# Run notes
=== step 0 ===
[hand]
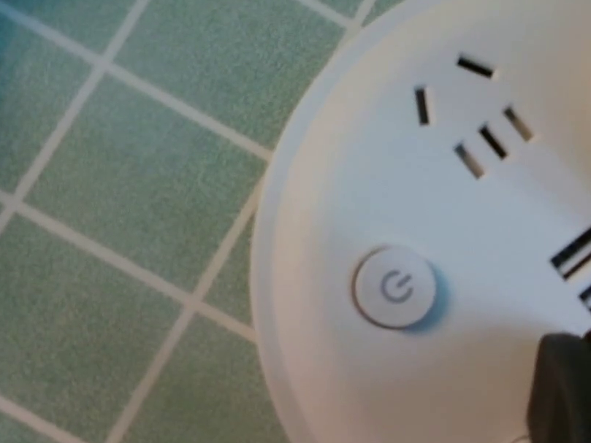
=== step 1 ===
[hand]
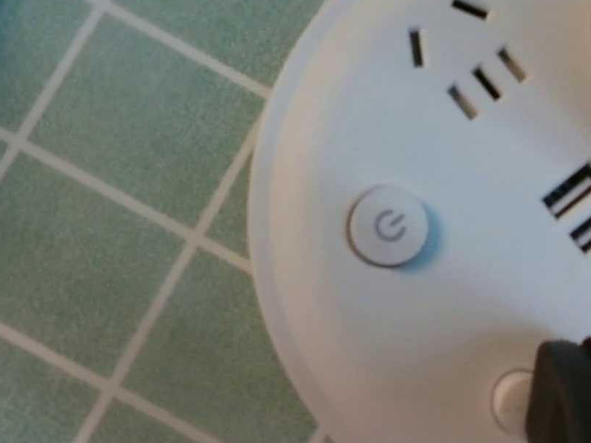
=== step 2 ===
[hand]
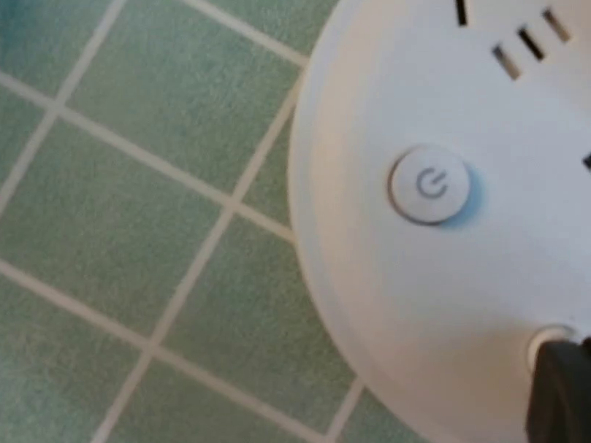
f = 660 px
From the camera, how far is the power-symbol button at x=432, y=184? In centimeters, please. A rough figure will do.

Approx. 12 centimetres.

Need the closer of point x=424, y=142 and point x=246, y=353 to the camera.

Point x=424, y=142.

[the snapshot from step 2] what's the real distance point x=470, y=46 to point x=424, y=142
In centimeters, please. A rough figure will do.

Approx. 2 centimetres.

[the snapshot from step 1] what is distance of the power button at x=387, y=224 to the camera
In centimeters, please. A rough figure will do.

Approx. 12 centimetres.

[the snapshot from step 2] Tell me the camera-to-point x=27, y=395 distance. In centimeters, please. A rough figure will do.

Approx. 15 centimetres.

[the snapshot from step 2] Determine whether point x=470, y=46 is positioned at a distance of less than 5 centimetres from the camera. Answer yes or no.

No.

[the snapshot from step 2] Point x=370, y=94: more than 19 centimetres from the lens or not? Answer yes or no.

No.

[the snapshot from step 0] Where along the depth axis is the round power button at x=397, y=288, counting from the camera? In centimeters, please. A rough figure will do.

Approx. 12 centimetres.

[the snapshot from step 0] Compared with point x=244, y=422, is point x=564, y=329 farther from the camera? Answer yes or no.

No.

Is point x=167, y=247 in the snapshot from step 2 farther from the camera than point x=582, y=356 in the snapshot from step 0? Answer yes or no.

Yes.

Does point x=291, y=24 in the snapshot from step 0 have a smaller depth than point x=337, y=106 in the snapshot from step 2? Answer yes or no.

No.

